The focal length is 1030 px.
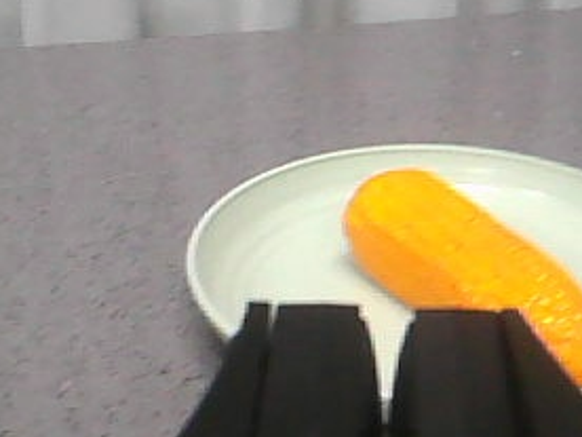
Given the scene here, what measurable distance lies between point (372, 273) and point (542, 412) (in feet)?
1.082

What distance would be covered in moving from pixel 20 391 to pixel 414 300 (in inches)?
5.69

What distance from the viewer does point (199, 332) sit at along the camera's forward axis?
401 mm

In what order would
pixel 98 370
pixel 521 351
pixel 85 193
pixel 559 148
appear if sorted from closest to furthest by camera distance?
pixel 521 351
pixel 98 370
pixel 85 193
pixel 559 148

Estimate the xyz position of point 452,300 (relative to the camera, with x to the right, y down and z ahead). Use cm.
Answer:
(5.9, 3.0, 38.0)

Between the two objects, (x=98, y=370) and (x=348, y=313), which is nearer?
(x=348, y=313)

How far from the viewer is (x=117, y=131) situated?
58.2 cm

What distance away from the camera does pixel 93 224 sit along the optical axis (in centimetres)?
48.3

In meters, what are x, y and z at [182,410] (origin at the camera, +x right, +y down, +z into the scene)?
(-0.036, 0.064, 0.357)

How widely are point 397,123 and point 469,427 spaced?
0.504 m

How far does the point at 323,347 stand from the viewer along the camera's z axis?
0.349 ft

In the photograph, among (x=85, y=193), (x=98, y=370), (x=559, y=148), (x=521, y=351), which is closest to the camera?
(x=521, y=351)

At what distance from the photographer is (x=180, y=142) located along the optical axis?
569mm

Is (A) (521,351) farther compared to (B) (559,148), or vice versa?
(B) (559,148)

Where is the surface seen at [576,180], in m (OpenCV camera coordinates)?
(0.132, -0.017, 0.469)

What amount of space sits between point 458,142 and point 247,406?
483 mm

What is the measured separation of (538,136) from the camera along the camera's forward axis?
0.573m

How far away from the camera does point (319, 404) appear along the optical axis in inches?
3.80

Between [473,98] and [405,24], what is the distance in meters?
0.161

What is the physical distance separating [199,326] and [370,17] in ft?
1.401

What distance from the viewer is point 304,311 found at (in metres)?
0.114

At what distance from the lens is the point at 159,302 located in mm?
420
